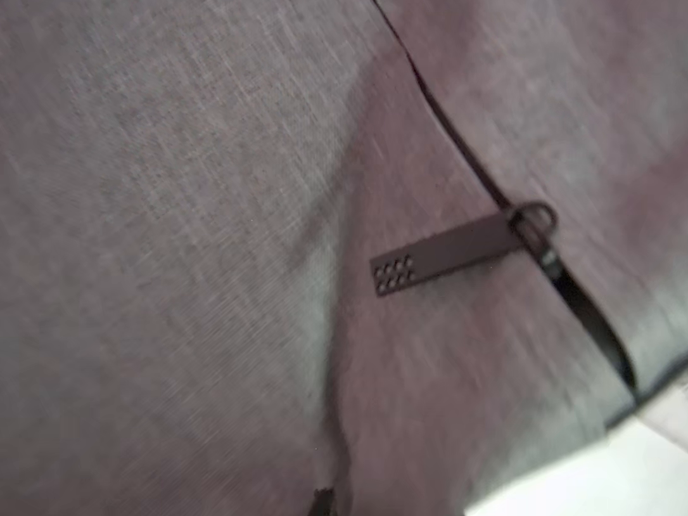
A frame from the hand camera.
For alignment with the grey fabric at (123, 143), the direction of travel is left.
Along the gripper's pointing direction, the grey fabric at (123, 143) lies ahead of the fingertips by 48 mm.
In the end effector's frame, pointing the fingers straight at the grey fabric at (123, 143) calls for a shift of 70 mm left and 63 mm up.
